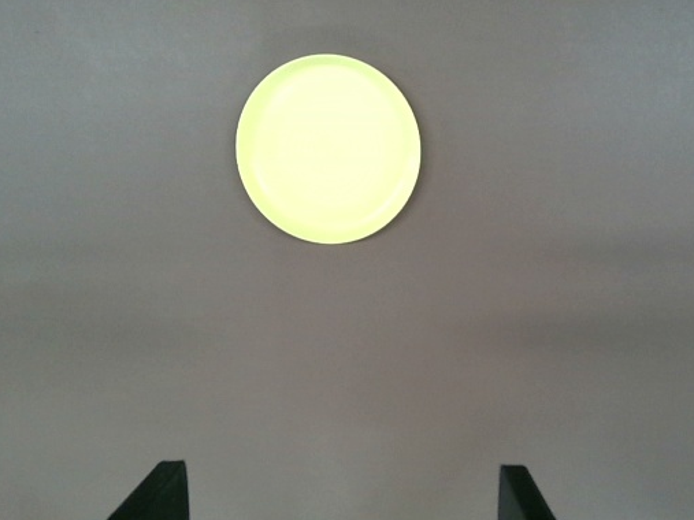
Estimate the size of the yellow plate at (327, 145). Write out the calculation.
Real size ≈ 18.5 cm
Edge pixels: (327, 55), (327, 242)
Apparent size = 242 − 55 = 187 px
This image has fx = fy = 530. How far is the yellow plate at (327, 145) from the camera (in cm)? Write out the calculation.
Distance from the camera = focal length × real size ÷ apparent size = 530 × 18.5 ÷ 187 = 52.4 cm
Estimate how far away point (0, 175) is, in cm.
55.4
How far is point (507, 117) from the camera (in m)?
0.536
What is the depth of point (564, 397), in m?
0.623
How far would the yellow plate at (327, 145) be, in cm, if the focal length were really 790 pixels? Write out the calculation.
Distance from the camera = focal length × real size ÷ apparent size = 790 × 18.5 ÷ 187 = 78.2 cm
